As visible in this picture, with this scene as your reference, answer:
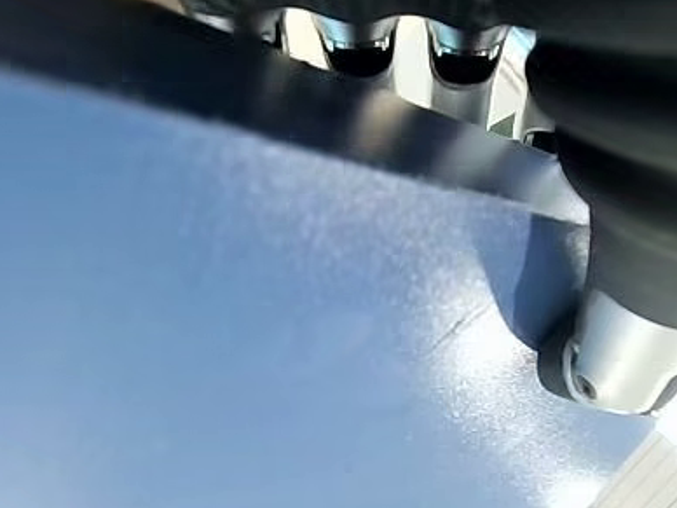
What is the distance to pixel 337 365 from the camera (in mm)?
93

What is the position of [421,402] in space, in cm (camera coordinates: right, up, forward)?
(1.6, -2.9, 10.1)

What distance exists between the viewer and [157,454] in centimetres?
9.3

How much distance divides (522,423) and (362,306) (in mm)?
49

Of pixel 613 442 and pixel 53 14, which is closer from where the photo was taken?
pixel 53 14

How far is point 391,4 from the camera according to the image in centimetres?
8.0

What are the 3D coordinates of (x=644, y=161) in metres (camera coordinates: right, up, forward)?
(0.034, 0.010, 0.057)

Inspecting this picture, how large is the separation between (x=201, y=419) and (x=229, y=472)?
0.049 feet

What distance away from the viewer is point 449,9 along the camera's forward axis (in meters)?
0.078

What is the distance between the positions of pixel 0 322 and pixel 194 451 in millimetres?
36

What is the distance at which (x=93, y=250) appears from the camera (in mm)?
73

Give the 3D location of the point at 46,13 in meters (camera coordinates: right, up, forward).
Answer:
(-0.034, 0.028, 0.072)

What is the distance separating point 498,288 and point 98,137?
6.3 centimetres

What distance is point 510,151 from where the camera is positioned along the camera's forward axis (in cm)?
9.9

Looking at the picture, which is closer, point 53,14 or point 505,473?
point 53,14

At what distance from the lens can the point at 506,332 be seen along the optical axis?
0.316ft

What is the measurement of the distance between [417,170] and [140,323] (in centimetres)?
4.5

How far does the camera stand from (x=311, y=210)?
7.7cm

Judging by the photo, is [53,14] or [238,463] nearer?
[53,14]

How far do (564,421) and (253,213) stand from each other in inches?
3.18

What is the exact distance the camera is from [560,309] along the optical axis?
9.5 cm
